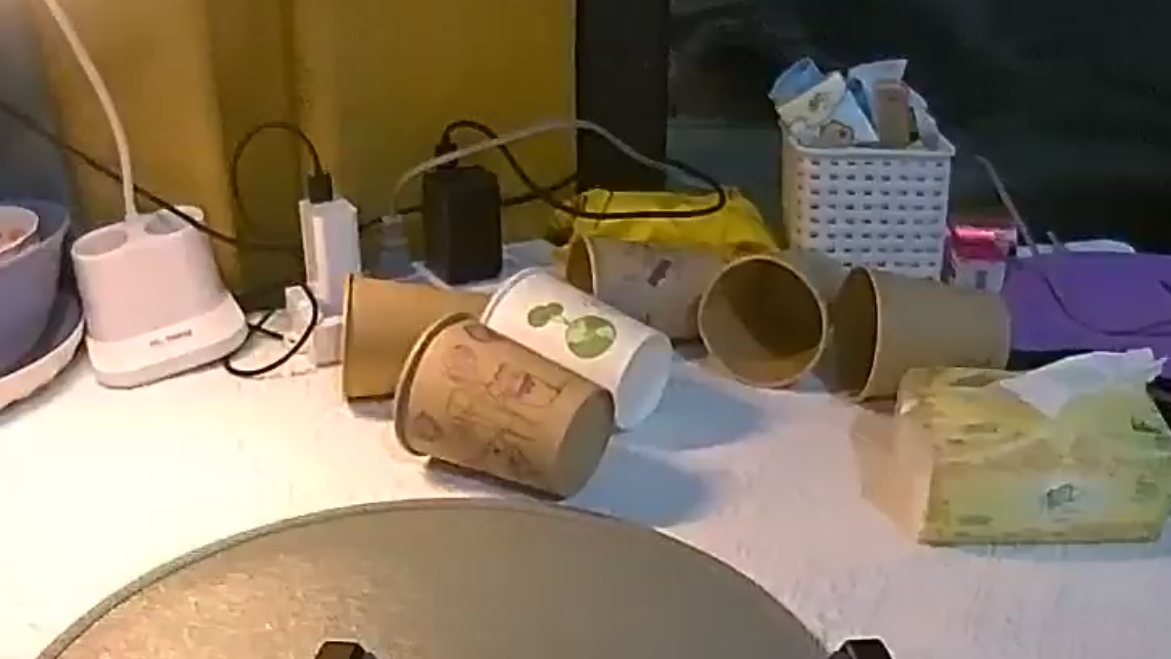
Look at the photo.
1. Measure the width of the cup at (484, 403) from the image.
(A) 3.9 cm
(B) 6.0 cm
B
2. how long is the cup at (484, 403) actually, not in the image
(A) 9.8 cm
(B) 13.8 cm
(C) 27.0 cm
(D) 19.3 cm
A
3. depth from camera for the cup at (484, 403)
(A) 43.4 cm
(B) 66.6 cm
A
